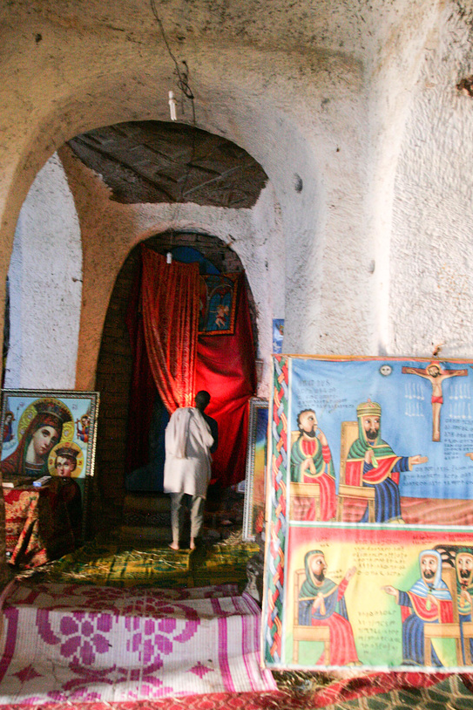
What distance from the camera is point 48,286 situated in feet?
17.6

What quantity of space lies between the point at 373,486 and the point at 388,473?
0.08 metres

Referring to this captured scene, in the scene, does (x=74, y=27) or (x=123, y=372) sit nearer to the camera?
(x=74, y=27)

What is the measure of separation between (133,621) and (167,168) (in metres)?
3.97

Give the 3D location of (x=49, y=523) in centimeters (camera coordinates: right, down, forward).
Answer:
(-141, 127, 403)

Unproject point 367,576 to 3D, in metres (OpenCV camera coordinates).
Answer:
(0.53, 0.89, 2.11)

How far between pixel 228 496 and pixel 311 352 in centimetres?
331

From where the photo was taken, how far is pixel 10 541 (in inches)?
149

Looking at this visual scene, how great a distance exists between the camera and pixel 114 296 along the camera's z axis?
19.6ft

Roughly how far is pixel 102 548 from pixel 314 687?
2.67 m

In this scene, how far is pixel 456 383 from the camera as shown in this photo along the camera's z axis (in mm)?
2281

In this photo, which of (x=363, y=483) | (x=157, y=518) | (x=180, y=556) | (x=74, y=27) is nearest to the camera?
(x=363, y=483)

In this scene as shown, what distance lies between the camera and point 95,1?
9.10 ft

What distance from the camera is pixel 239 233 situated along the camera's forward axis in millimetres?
5946

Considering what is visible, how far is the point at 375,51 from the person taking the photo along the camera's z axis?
2795 mm

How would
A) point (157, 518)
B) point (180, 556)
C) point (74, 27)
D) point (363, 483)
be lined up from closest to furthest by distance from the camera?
point (363, 483) < point (74, 27) < point (180, 556) < point (157, 518)

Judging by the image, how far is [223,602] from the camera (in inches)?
119

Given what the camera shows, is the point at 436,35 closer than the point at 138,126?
Yes

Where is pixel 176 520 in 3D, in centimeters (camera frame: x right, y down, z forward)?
(-52, 143, 457)

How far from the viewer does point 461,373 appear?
2.29 m

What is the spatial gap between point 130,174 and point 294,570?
426 cm

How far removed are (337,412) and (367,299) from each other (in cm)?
83

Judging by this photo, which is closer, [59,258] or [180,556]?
[180,556]
